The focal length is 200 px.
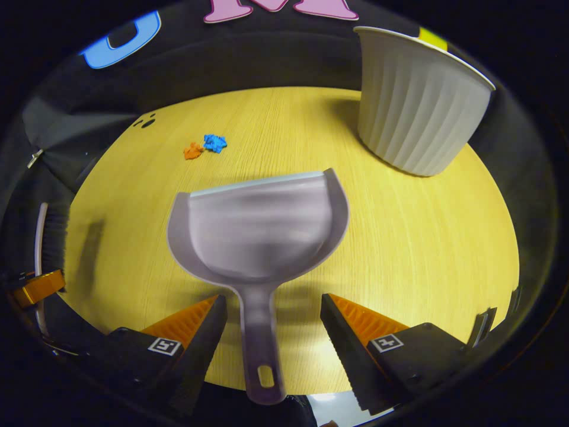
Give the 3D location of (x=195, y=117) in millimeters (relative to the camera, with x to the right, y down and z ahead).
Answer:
(-214, -273, 374)

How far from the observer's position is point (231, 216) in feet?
0.688

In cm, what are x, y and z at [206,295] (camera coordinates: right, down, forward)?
(-8.1, 9.8, 17.1)

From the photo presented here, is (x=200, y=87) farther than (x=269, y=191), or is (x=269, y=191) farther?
(x=200, y=87)

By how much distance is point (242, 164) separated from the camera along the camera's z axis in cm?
26.3

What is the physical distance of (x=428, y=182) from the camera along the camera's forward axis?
0.758ft

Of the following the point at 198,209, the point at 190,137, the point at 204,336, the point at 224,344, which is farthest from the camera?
the point at 190,137

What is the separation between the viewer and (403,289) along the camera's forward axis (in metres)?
0.158

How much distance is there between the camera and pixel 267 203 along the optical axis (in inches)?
8.38

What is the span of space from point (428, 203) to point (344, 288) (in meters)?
0.182

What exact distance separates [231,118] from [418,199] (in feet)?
1.260

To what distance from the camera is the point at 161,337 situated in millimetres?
65

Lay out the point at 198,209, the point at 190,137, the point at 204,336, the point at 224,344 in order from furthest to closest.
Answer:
the point at 190,137
the point at 198,209
the point at 224,344
the point at 204,336

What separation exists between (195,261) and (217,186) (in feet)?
0.396

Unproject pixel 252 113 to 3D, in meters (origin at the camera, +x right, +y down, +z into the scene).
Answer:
(-0.065, -0.242, 0.349)

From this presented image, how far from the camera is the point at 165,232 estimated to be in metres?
0.212

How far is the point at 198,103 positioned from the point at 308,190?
1.603 ft

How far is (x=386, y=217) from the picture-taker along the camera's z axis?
0.670ft

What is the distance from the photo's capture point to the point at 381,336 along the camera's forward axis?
0.234ft

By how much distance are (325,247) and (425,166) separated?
20.5 cm

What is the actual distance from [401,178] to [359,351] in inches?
10.09

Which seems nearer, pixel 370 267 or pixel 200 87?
pixel 370 267

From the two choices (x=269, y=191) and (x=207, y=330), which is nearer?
(x=207, y=330)
